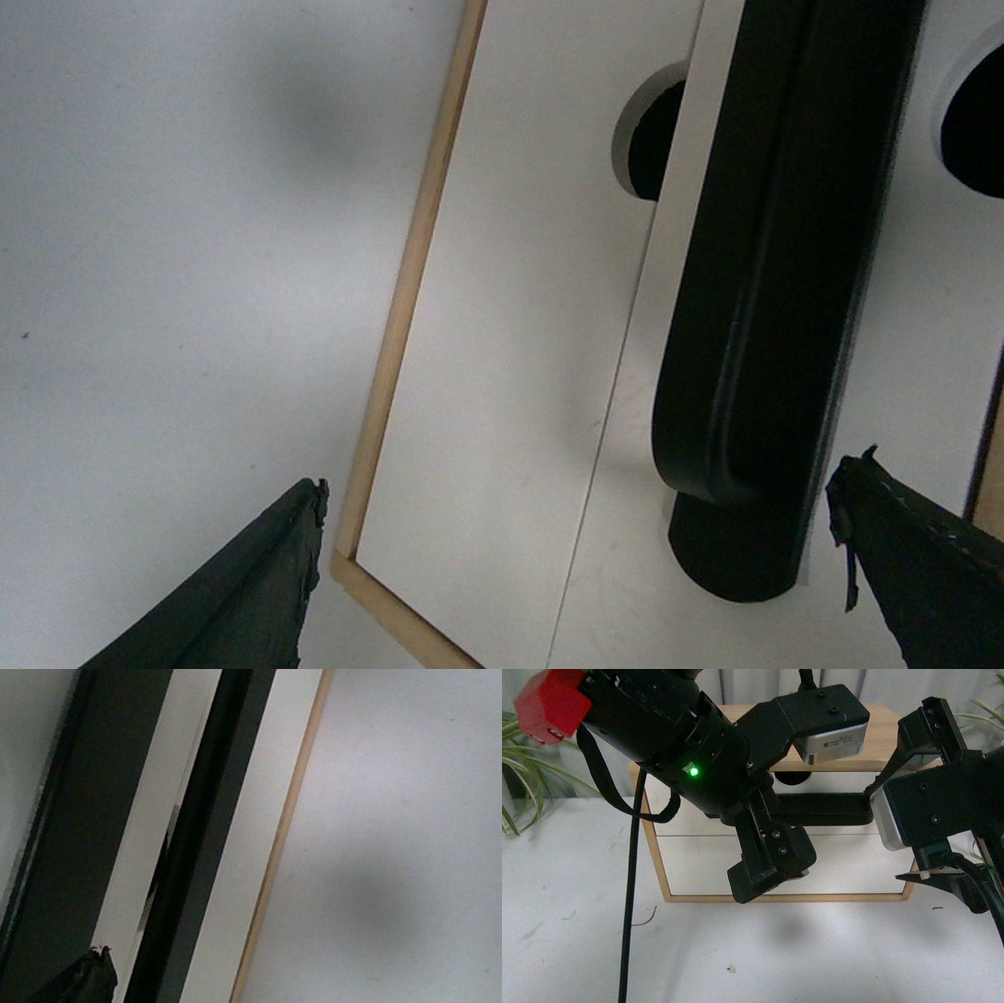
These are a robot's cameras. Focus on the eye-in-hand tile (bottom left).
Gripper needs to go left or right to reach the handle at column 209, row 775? Left.
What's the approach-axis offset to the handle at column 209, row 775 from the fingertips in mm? 28 millimeters.
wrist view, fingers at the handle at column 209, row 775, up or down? Up.
